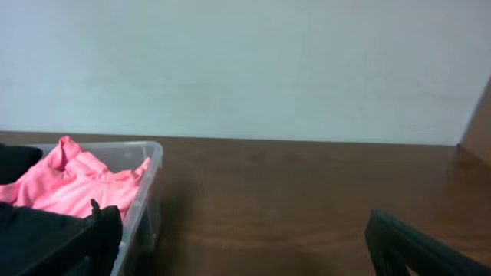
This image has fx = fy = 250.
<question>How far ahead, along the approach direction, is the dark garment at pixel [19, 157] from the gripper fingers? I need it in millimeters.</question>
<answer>200 mm</answer>
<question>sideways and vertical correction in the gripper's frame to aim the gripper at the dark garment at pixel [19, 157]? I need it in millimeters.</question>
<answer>286 mm to the left and 83 mm down</answer>
